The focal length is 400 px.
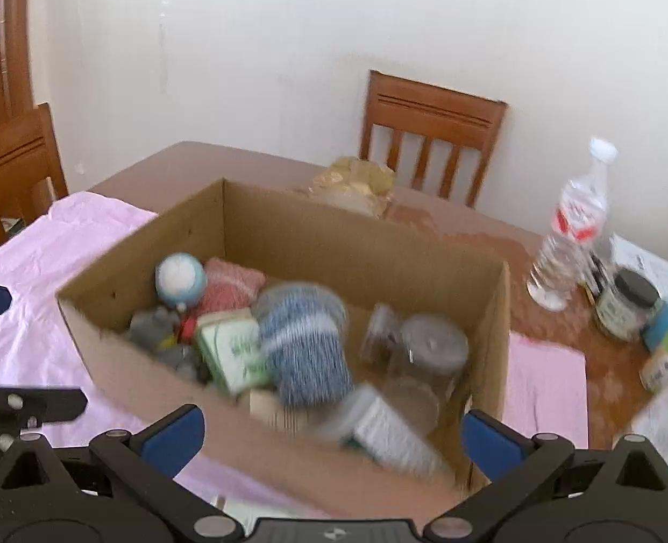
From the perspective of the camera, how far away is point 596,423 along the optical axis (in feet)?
1.030

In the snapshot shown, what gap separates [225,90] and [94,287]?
45.56 inches

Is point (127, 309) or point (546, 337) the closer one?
point (127, 309)

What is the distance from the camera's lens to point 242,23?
106.8 centimetres

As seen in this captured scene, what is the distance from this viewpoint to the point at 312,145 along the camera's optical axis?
123.0 cm

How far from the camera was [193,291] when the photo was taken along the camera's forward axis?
312 millimetres

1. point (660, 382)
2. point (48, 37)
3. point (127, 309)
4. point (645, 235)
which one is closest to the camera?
point (127, 309)

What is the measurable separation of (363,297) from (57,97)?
75.99 inches

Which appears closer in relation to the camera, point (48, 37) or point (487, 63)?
point (487, 63)

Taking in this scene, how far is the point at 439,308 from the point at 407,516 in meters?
0.212

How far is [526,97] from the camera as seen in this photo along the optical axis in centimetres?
93.3

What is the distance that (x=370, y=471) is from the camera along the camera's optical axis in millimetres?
167

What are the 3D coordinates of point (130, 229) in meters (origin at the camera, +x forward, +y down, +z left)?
(0.476, -0.061, 0.265)

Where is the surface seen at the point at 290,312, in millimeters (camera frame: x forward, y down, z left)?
(255, 26, 28)

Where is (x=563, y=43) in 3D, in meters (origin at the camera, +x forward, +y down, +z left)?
(0.811, -0.627, -0.601)

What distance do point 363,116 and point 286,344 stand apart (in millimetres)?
957

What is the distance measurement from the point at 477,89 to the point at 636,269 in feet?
2.078

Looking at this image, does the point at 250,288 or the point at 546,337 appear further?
the point at 546,337

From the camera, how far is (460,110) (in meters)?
0.986

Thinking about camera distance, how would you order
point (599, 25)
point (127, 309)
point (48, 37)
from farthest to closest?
point (48, 37)
point (599, 25)
point (127, 309)

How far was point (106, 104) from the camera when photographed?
1387 mm

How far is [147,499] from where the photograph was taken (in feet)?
0.185

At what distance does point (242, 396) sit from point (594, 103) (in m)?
1.131
